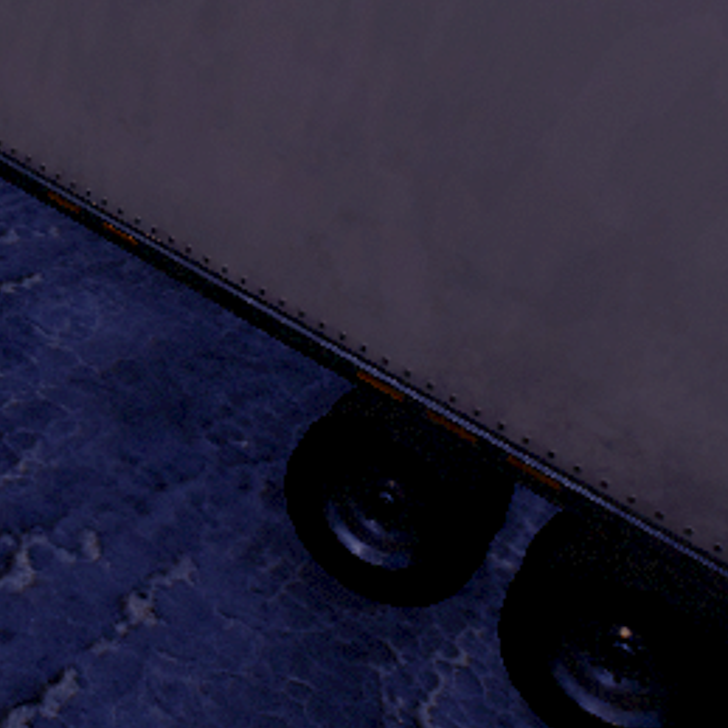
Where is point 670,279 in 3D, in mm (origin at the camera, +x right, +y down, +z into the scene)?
(1177, -367, 3906)

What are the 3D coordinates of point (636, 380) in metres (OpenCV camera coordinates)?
(1.09, 0.04, 4.12)

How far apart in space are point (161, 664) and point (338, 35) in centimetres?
306

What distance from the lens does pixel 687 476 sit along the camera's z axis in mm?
4206

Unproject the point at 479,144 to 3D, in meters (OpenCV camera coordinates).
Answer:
(0.47, -0.96, 3.96)

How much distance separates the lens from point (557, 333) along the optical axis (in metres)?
4.17

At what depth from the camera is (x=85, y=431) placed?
548cm

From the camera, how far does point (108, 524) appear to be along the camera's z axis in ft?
16.2

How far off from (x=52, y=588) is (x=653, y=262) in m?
3.16

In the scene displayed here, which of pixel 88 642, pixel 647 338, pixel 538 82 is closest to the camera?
pixel 538 82

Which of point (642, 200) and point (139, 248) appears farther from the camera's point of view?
point (139, 248)

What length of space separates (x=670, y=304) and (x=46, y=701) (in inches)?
123

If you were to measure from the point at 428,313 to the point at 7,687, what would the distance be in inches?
100

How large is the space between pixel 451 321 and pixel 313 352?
2.44 ft

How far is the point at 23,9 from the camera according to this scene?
15.0 ft

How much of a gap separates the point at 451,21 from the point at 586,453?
1.98 m

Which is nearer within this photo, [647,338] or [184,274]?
[647,338]

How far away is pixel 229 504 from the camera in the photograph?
5436 mm

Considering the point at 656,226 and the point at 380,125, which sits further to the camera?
the point at 380,125

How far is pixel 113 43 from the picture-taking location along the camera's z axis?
445 cm

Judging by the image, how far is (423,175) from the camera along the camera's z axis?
13.5ft

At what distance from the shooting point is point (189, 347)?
6.63m

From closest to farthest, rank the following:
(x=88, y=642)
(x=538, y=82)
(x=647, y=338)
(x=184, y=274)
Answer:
(x=538, y=82) → (x=647, y=338) → (x=88, y=642) → (x=184, y=274)
